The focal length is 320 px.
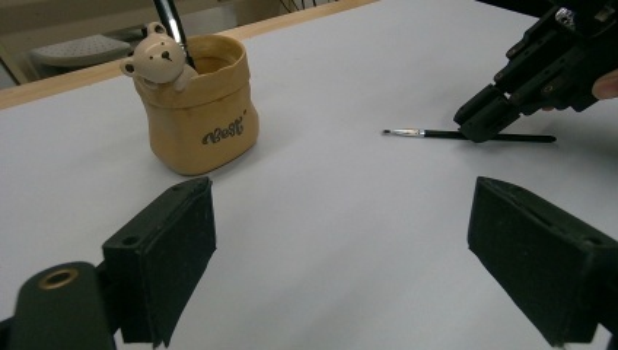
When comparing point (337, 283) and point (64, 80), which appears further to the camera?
point (64, 80)

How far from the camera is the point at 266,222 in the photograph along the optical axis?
215mm

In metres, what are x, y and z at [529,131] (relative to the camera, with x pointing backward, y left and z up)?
(-0.285, -0.200, 0.039)

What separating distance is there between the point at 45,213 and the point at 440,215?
0.904 ft

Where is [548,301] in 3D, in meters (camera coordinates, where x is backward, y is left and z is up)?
(-0.069, -0.053, -0.028)

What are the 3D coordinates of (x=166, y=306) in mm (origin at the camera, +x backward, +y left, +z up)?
(-69, 31, -29)

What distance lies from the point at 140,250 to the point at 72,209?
21.1 centimetres

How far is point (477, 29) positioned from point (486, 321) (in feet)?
1.430

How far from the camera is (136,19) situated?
1.242 meters

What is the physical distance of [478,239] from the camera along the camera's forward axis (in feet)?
0.308

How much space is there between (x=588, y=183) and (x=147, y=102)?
1.067 ft

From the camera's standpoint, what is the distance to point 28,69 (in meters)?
1.282

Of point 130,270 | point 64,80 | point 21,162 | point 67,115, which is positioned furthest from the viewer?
point 64,80

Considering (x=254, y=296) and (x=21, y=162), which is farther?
(x=21, y=162)

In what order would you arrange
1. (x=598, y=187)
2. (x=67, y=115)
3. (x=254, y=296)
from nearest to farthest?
(x=254, y=296), (x=598, y=187), (x=67, y=115)

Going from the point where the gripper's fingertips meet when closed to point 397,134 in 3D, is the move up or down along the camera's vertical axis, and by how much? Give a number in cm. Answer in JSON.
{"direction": "up", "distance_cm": 4.3}

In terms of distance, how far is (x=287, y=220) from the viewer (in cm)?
21.5

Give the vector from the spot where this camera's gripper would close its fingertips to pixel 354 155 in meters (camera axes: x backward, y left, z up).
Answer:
(-0.149, -0.028, 0.024)

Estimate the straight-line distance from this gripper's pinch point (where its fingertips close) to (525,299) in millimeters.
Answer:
61

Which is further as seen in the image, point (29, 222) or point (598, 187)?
point (598, 187)

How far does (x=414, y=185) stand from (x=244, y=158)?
0.137 metres

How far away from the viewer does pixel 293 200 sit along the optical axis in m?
0.228

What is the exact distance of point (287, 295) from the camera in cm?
17.9

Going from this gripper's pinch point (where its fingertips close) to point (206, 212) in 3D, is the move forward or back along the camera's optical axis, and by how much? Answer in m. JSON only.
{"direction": "back", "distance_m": 0.024}

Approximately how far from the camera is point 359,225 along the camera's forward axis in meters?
0.212

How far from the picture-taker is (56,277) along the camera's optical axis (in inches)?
2.38

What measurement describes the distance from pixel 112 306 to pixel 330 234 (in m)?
0.155
